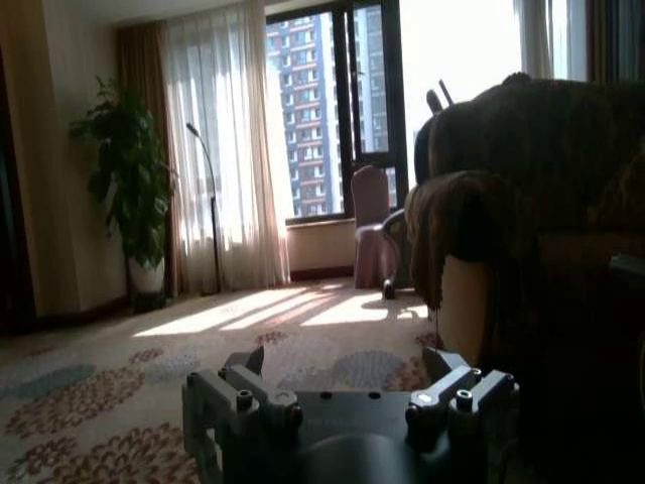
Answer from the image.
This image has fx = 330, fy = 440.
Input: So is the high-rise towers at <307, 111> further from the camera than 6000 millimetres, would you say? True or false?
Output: false
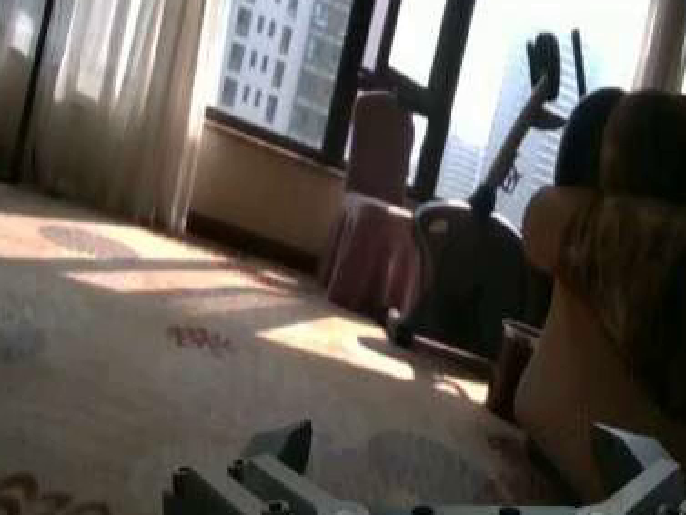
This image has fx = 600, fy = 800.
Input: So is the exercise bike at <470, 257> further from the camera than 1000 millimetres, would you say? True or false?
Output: true
